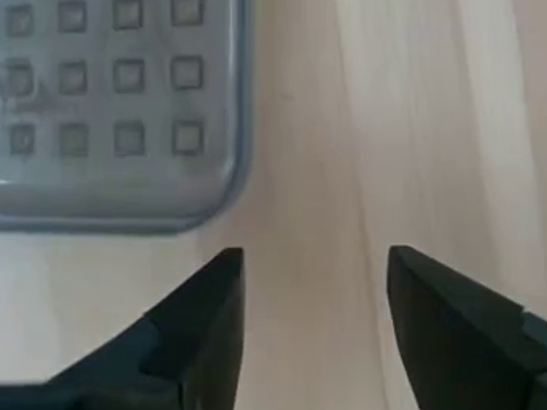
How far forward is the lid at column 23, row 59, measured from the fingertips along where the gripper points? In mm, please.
Something like 57 mm.
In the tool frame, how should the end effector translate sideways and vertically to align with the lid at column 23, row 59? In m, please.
Move the gripper 0.08 m left and 0.04 m up.
